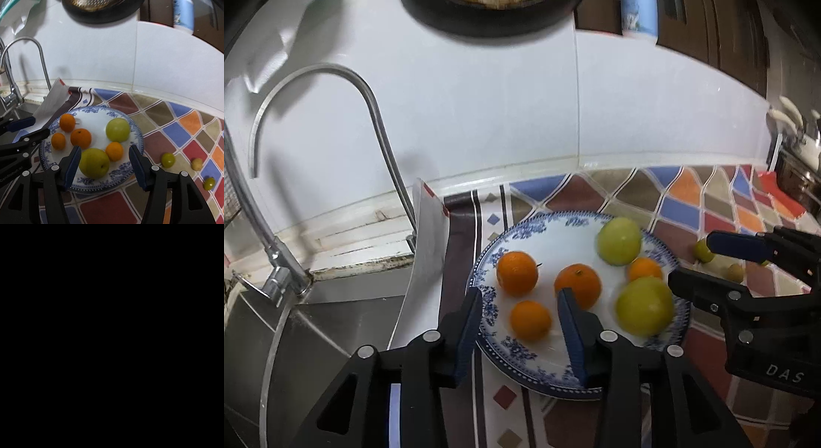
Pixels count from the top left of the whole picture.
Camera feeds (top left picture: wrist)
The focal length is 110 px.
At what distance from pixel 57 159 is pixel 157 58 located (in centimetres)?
31.9

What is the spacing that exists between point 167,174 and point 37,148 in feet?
0.795

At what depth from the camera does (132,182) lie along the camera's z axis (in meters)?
0.145

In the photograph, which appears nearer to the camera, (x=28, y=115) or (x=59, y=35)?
(x=59, y=35)

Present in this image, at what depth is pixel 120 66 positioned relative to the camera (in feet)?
0.886

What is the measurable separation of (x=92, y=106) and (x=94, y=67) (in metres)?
0.118

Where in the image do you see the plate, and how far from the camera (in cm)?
(136, 132), 21.8 cm

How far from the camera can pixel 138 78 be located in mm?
279

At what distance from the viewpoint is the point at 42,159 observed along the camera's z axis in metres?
0.152

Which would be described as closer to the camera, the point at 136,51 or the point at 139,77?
the point at 136,51

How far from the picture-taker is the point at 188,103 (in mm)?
262

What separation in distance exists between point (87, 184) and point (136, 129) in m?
0.148

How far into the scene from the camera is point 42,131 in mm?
125

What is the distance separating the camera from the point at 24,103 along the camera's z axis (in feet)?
1.184

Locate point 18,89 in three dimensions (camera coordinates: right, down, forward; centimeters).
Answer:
(-41.9, -11.2, 33.5)

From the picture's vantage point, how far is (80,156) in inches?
3.94

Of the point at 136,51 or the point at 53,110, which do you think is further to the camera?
the point at 53,110

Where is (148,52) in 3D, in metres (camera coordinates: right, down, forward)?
(0.092, -0.150, 0.226)
